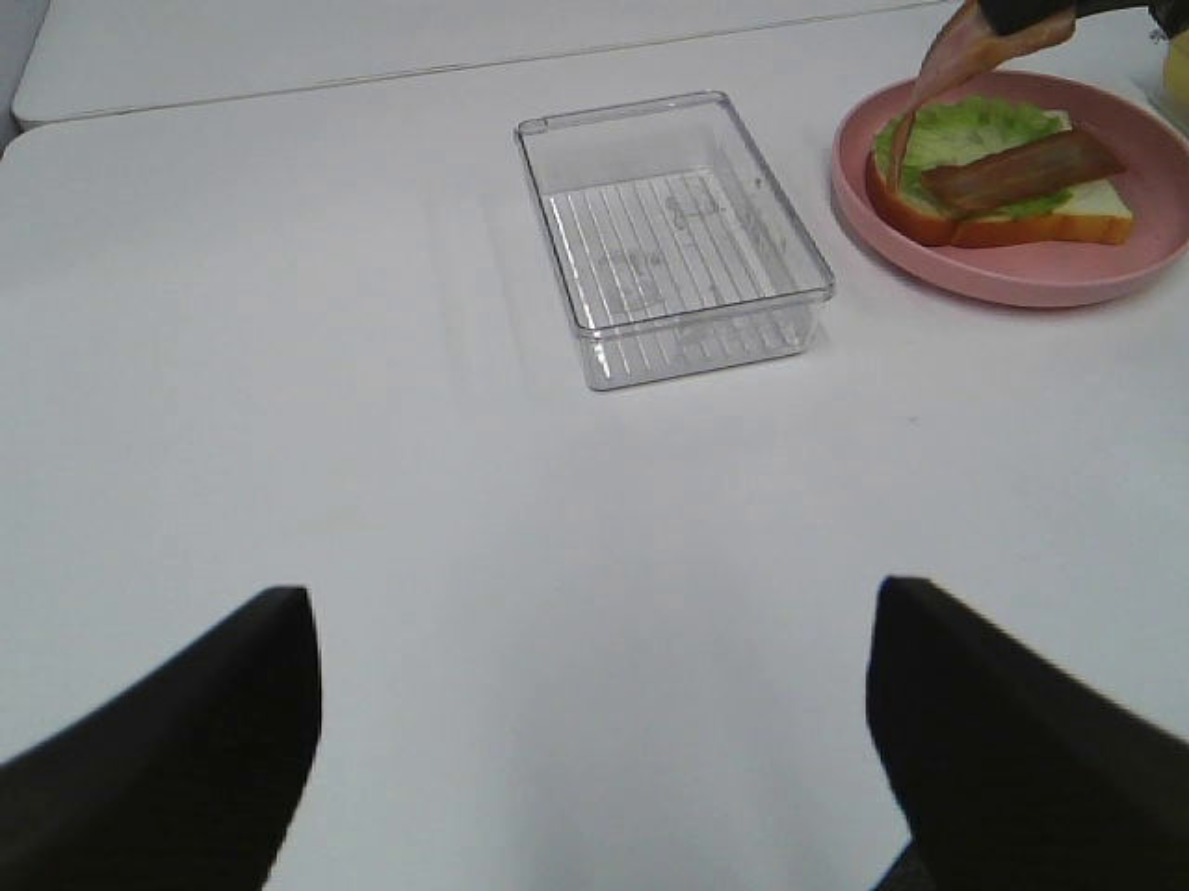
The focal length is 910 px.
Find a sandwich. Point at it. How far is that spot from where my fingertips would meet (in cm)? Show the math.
Where the fingertips would meet: at (590, 645), depth: about 12.1 cm
Sandwich: at (996, 175), depth: about 53.5 cm
Forward = object depth - fingertip depth = 53.5 - 12.1 = 41.4 cm
Right of the fingertips: about 23.5 cm
Down from the fingertips: about -16.5 cm
Straight-line distance = sqrt(forward^2 + right^2 + down^2) = sqrt(41.4^2 + 23.5^2 + (-16.5)^2) = 50.4 cm
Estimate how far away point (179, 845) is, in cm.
8.3
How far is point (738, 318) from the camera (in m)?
0.456
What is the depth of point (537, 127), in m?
0.557
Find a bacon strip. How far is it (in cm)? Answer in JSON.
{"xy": [1046, 166], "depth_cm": 53.7}
